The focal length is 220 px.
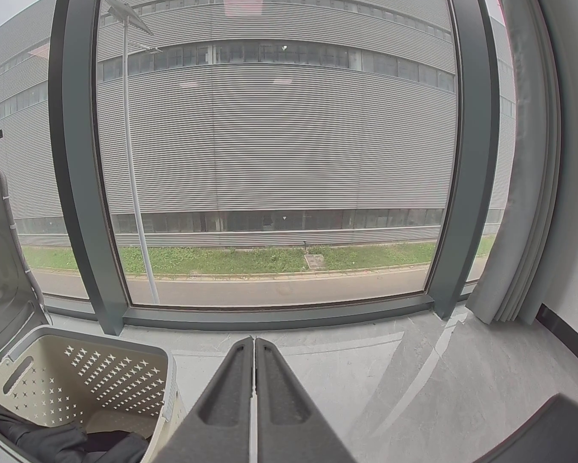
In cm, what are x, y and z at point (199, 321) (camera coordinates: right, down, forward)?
(-35.1, 36.8, 80.5)

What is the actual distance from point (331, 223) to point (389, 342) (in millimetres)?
537

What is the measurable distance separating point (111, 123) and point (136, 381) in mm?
786

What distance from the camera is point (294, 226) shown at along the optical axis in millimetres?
806

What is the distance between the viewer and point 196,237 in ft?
2.473

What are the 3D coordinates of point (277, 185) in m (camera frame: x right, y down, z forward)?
(-0.039, -0.155, 0.739)

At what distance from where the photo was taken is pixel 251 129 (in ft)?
2.146

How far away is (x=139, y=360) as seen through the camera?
34.3 cm

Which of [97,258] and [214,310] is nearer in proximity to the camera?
[97,258]

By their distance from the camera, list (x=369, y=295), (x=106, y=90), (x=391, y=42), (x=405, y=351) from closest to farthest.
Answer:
1. (x=106, y=90)
2. (x=391, y=42)
3. (x=405, y=351)
4. (x=369, y=295)

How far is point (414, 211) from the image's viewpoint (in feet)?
2.891

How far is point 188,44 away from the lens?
505mm

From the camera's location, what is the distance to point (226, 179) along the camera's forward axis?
2.297 ft

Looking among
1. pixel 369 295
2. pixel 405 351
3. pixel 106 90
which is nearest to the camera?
pixel 106 90

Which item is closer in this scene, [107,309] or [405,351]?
[107,309]

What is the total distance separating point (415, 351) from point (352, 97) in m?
0.957

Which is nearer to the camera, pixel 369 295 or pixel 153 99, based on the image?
pixel 153 99

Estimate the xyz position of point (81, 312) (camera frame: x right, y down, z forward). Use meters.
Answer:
(-0.909, 0.386, 0.691)

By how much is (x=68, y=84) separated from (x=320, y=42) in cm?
80.8

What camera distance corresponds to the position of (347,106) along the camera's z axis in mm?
682

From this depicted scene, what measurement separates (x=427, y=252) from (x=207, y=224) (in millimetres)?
978

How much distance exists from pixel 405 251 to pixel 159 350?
980 mm

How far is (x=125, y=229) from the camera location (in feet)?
2.262
